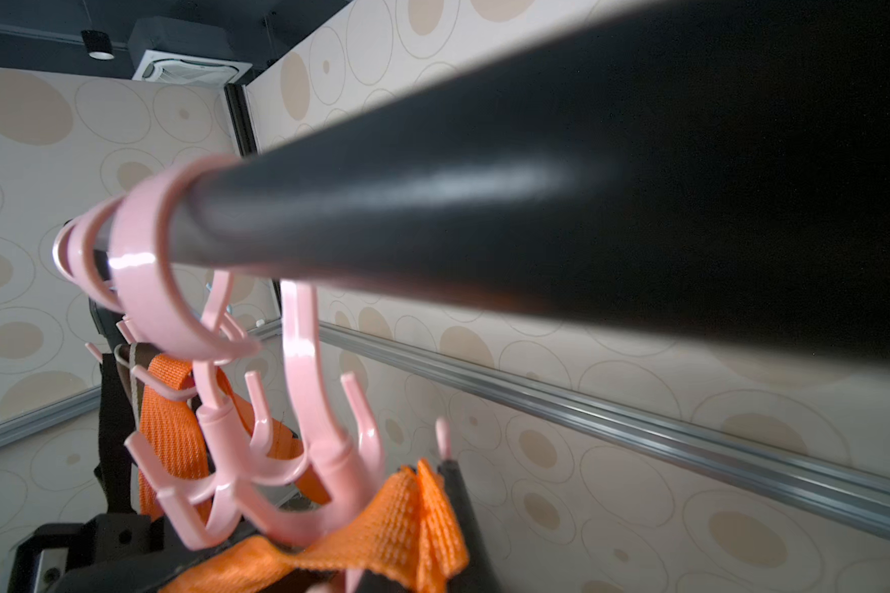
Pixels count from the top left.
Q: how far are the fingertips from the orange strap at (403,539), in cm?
2.6 centimetres.
